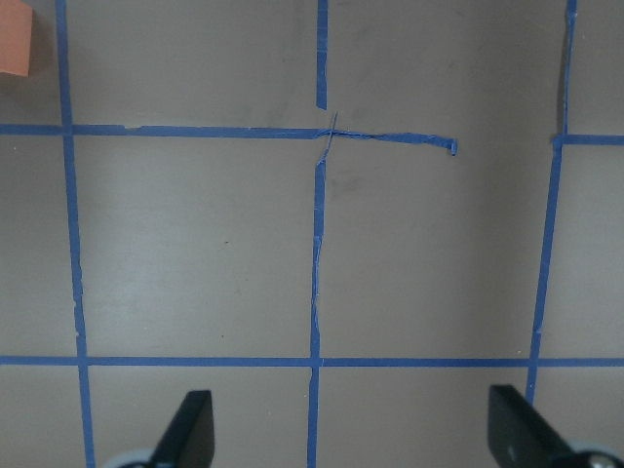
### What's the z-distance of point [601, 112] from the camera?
Point [601, 112] sits about 17.5 inches away.

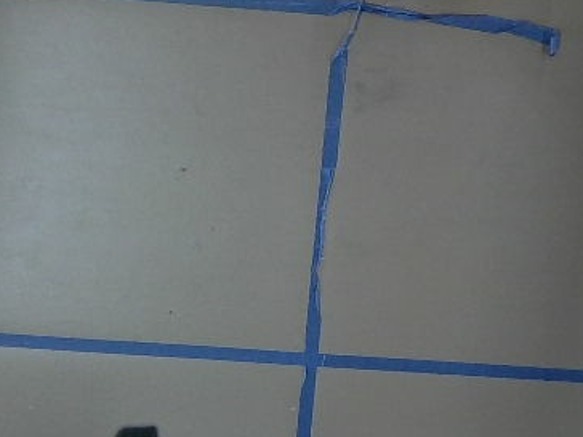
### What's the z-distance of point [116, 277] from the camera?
Point [116, 277] sits about 19.9 inches away.

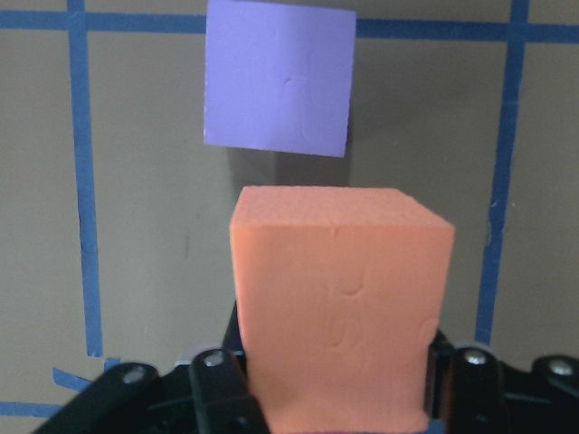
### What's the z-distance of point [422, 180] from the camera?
Point [422, 180] sits about 9.5 inches away.

